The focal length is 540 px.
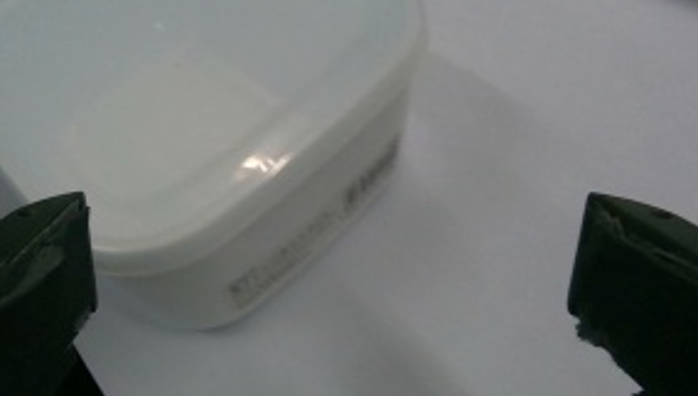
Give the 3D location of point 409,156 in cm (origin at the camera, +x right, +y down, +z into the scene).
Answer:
(2.1, -1.5, 19.6)

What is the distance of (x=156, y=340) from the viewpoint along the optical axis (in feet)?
0.54

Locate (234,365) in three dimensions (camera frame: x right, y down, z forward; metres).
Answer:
(-0.035, 0.050, 0.159)

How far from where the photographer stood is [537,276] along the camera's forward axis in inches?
6.74

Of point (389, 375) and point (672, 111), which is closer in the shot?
point (389, 375)

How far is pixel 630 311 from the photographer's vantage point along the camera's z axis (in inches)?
3.32

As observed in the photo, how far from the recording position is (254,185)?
11.8 centimetres

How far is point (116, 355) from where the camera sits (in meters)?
0.16

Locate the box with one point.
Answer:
(183, 111)

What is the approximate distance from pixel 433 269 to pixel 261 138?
0.08 m

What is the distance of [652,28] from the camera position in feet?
0.73

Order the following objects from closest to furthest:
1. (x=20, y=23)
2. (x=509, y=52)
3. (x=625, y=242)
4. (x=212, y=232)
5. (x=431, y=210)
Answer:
1. (x=625, y=242)
2. (x=212, y=232)
3. (x=20, y=23)
4. (x=431, y=210)
5. (x=509, y=52)

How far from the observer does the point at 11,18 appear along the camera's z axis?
0.15m

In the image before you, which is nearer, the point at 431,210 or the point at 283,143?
the point at 283,143

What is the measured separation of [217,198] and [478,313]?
0.09 m

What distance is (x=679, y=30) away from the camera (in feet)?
0.73

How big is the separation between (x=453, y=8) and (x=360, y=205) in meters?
0.11

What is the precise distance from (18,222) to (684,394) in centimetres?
9.6
